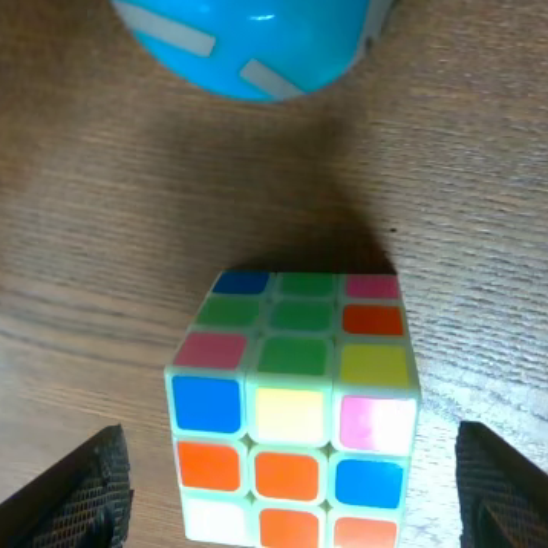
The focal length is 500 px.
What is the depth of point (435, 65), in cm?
12.7
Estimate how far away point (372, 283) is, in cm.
14.5
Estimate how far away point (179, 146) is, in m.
0.14
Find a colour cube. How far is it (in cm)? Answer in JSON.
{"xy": [291, 377], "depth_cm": 10.6}
